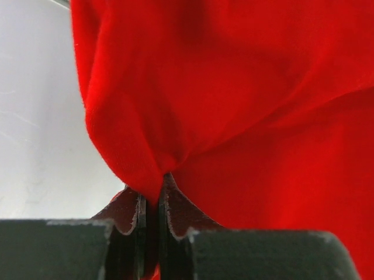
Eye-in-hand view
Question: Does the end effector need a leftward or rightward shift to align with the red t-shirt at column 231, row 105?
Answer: right

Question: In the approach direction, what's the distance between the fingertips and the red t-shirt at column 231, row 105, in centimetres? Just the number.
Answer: 2.1

